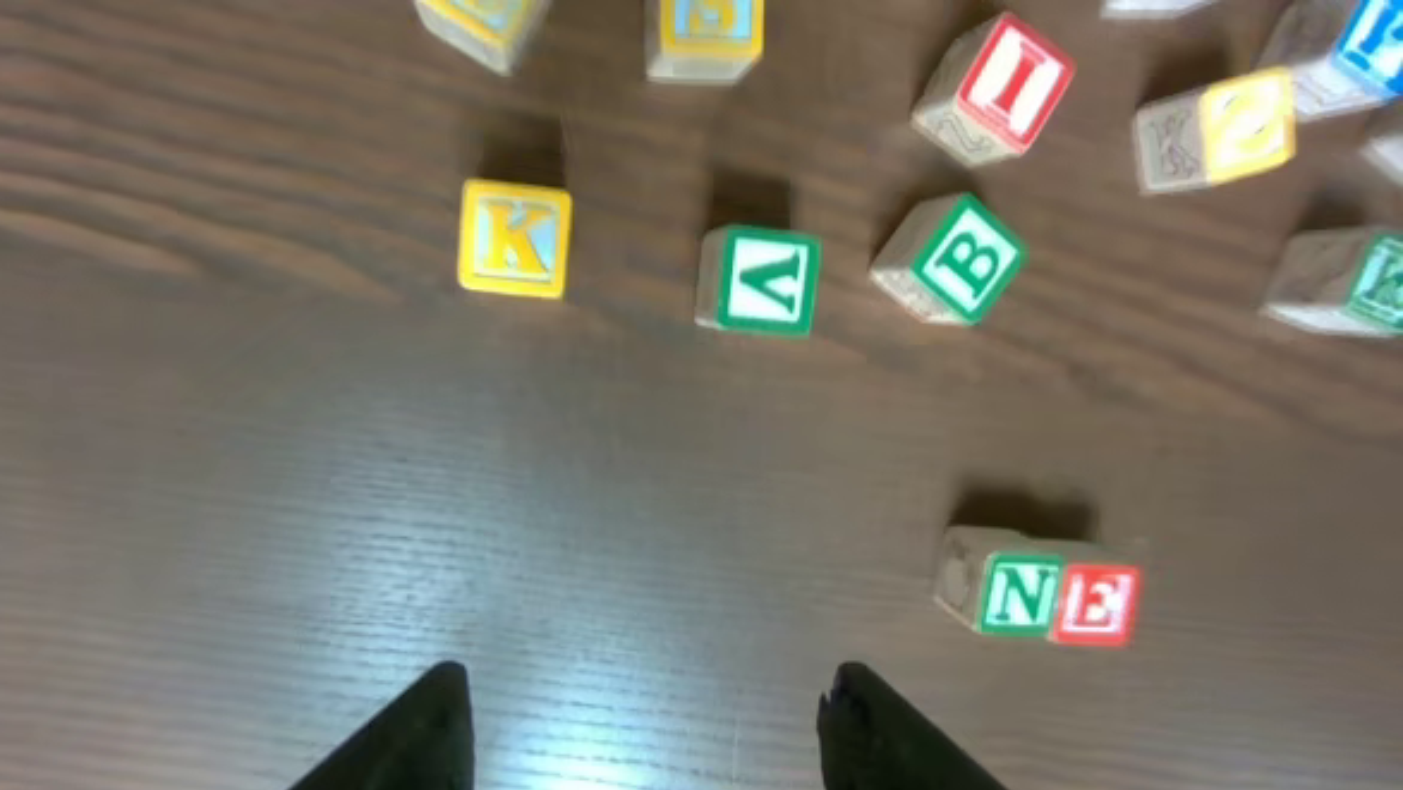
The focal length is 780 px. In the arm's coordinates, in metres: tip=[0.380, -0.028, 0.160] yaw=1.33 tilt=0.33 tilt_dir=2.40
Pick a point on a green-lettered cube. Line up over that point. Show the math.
Green-lettered cube: at (757, 288)
Going straight down, the gripper lands at: (555, 445)
Offset right in the picture ≈ 0.059 m
Offset up in the picture ≈ 0.053 m
Picture right, in the arm's axes = (cos(yaw), sin(yaw)) = (cos(1.33), sin(1.33)) = (0.238, 0.971)
Picture up, in the arm's axes = (-sin(yaw), cos(yaw)) = (-0.971, 0.238)
Move = offset right × picture right + offset up × picture up = 0.059 × (0.238, 0.971) + 0.053 × (-0.971, 0.238) = (-0.037, 0.070) m
Target = tip + move = (0.380, -0.028) + (-0.037, 0.070) = (0.343, 0.042) m
Distance to move = √((-0.037)² + 0.070²) = 0.079 m
Lined up before moving (within 0.02 m)? 0.079 ≥ 0.02, so no
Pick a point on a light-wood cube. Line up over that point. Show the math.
Light-wood cube: at (1337, 288)
Going straight down, the gripper lands at: (555, 445)
Offset right in the picture ≈ 0.269 m
Offset up in the picture ≈ 0.056 m
Picture right, in the arm's axes = (cos(yaw), sin(yaw)) = (cos(1.33), sin(1.33)) = (0.238, 0.971)
Picture up, in the arm's axes = (-sin(yaw), cos(yaw)) = (-0.971, 0.238)
Move = offset right × picture right + offset up × picture up = 0.269 × (0.238, 0.971) + 0.056 × (-0.971, 0.238) = (0.010, 0.275) m
Target = tip + move = (0.380, -0.028) + (0.010, 0.275) = (0.390, 0.247) m
Distance to move = √(0.010² + 0.275²) = 0.275 m
Lined up before moving (within 0.02 m)? 0.275 ≥ 0.02, so no
